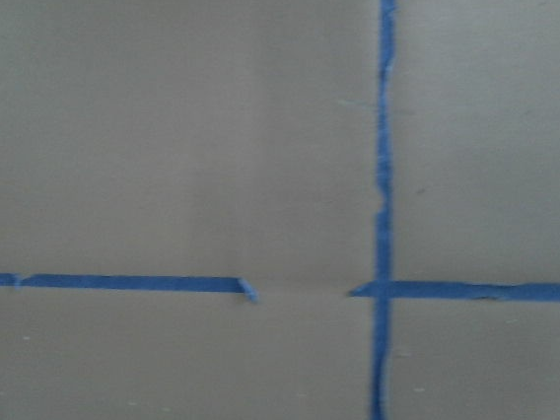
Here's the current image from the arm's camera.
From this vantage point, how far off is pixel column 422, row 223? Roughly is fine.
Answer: 27 cm, roughly.
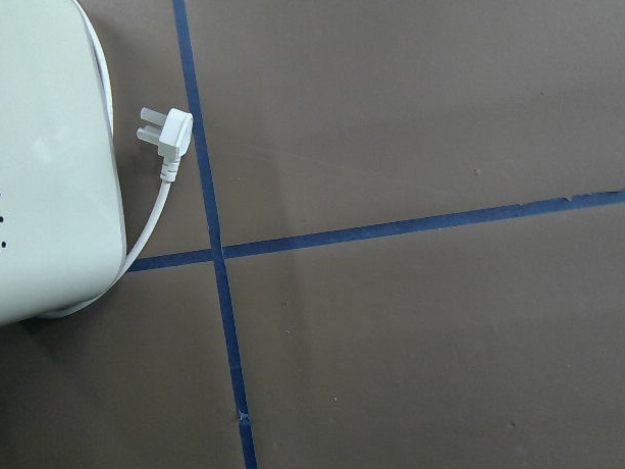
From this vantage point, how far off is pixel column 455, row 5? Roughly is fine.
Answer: 35 cm, roughly.
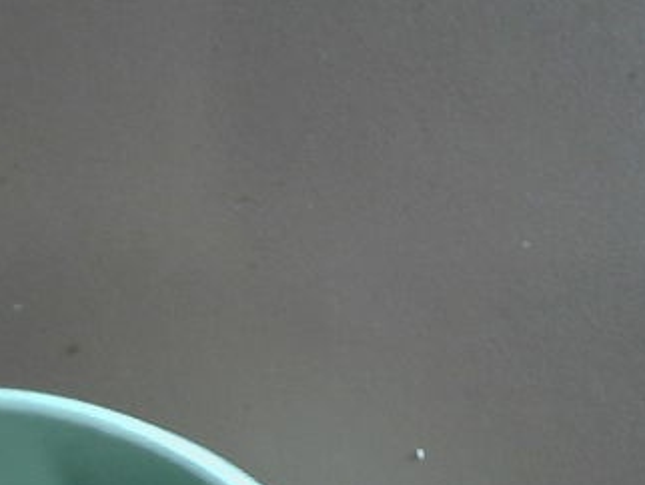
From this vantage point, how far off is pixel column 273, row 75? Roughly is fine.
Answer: 19 cm, roughly.
